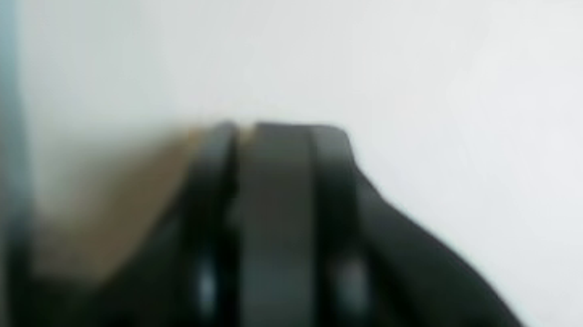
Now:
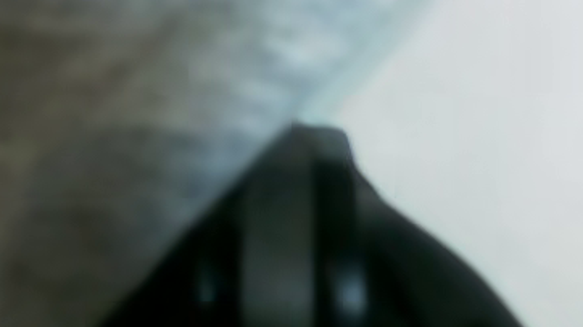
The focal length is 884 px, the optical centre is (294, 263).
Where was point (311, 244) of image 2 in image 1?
on the gripper
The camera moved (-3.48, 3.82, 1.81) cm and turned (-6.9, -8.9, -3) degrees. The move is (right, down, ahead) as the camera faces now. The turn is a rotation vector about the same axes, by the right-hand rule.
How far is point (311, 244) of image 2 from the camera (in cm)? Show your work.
In image 1: it moves with the camera, so can't triangulate
Estimated depth ~ 9.2 cm
